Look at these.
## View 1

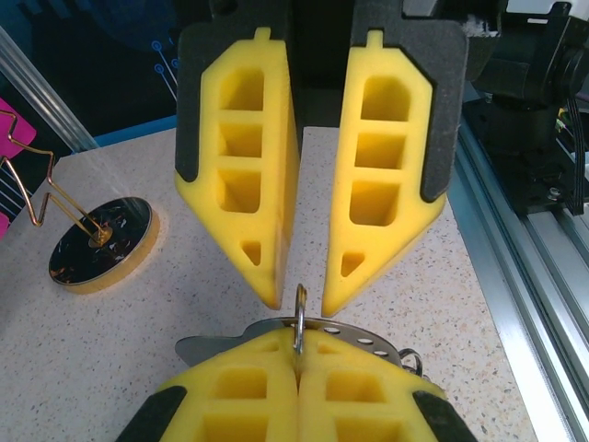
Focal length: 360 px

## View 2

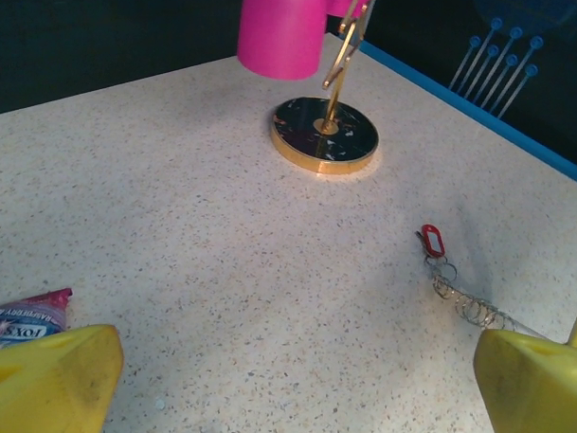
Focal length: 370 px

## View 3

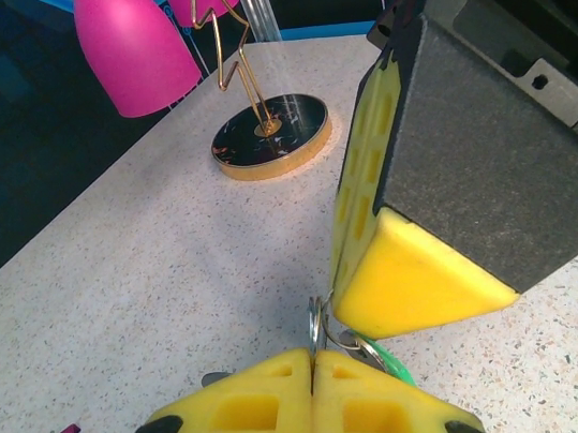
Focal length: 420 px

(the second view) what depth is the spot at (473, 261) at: approximately 42.8 centimetres
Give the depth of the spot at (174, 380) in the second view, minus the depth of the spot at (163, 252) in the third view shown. -16.0 centimetres
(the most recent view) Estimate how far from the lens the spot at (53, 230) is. approximately 56.0 centimetres
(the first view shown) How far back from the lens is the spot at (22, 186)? approximately 37.0 centimetres
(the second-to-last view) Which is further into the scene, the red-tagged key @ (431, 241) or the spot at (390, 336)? the red-tagged key @ (431, 241)
